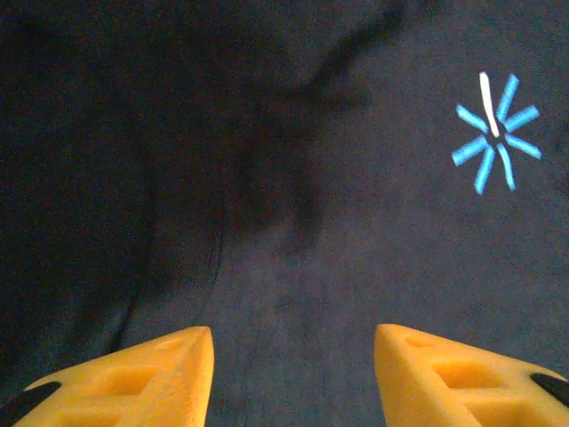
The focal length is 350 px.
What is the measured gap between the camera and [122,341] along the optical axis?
0.383 feet

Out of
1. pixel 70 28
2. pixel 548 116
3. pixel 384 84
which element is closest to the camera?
pixel 70 28

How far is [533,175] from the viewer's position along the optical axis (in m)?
0.168

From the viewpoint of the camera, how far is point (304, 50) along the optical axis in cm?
12.5

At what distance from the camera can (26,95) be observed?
100 mm

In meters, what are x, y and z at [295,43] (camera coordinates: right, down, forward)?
(0.003, -0.061, 0.124)

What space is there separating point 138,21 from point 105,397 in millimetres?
105

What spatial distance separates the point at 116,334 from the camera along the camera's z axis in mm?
116

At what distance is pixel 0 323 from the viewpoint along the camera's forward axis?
0.344 feet

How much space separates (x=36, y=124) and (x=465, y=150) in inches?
6.39

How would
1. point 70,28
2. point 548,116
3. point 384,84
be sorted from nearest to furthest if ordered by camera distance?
1. point 70,28
2. point 384,84
3. point 548,116

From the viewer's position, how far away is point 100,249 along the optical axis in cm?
11.1

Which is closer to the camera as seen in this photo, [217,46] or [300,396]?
[217,46]

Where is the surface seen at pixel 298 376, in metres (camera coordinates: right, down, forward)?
(0.004, 0.066, 0.139)

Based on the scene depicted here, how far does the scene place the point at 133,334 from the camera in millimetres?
118

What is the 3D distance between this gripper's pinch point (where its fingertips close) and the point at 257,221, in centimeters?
4.8

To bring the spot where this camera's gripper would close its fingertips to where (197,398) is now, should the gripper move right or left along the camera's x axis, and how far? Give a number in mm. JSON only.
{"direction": "left", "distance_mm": 23}

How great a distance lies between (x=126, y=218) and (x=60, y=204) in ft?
0.064

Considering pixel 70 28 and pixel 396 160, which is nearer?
pixel 70 28

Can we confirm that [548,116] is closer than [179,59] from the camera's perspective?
No

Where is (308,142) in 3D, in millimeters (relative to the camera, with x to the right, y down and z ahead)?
(8, -27, 129)

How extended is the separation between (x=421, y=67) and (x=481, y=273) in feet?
0.325

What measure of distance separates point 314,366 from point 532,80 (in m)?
0.164

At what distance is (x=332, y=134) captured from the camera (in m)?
0.132

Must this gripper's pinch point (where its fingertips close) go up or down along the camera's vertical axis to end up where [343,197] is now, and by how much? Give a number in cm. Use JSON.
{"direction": "up", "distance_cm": 4.1}

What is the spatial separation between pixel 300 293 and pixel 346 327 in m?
0.027

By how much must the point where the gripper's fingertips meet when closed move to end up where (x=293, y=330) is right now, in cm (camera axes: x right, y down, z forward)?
(0.1, 1.2, 4.3)
